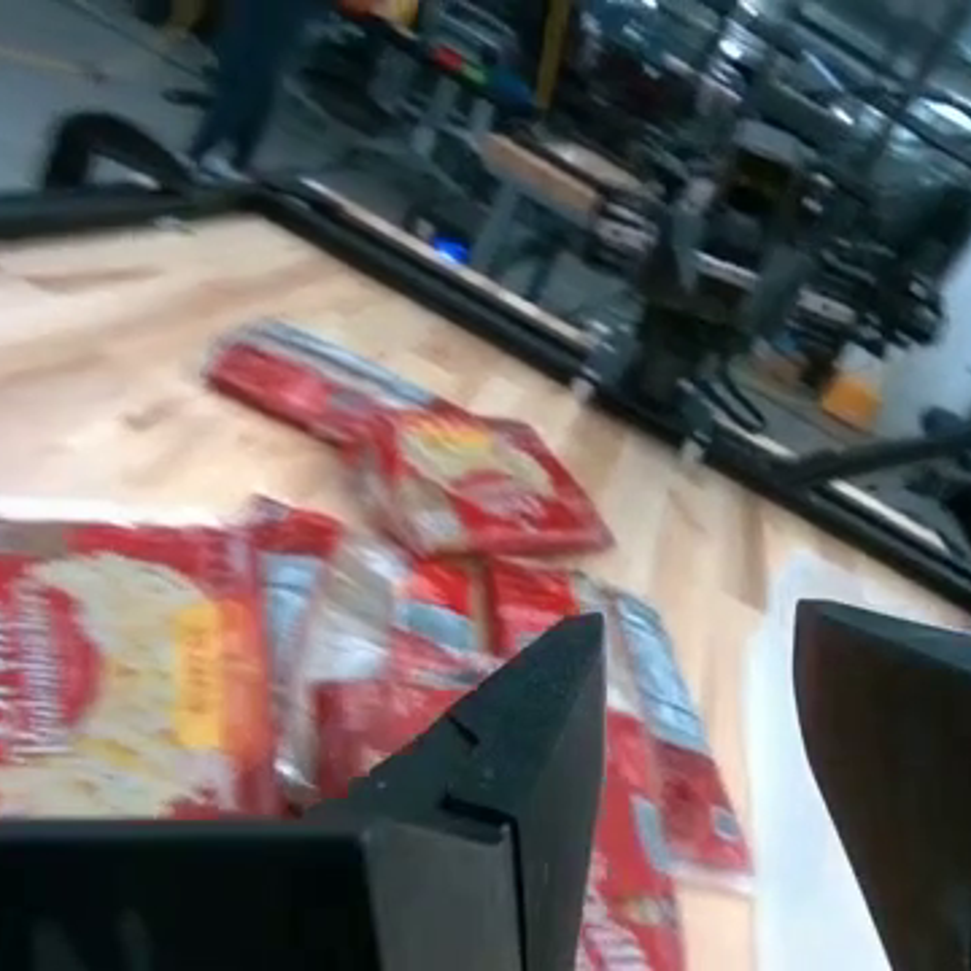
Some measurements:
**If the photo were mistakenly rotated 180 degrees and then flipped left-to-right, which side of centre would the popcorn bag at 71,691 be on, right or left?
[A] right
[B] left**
[B] left

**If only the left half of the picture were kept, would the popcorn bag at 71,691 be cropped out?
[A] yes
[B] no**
[B] no

